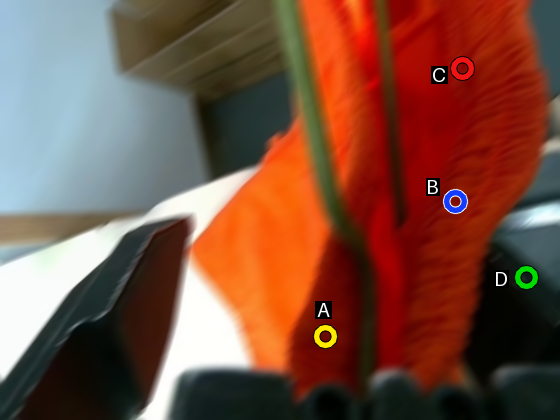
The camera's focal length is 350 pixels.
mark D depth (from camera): 0.07 m
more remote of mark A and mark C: mark C
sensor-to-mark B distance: 0.07 m
